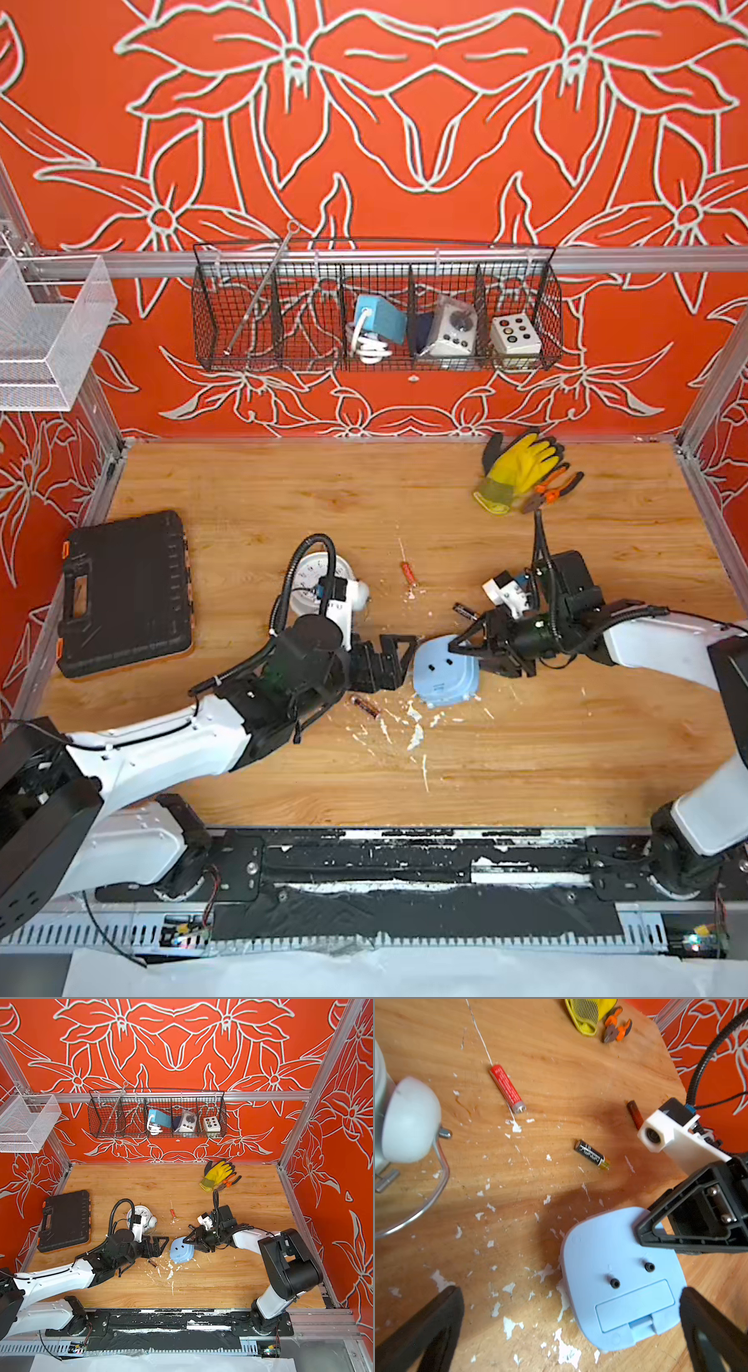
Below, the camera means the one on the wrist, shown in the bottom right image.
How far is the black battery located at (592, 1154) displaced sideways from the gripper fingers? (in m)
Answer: 0.019 m right
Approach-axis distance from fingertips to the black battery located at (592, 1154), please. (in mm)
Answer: 174 mm
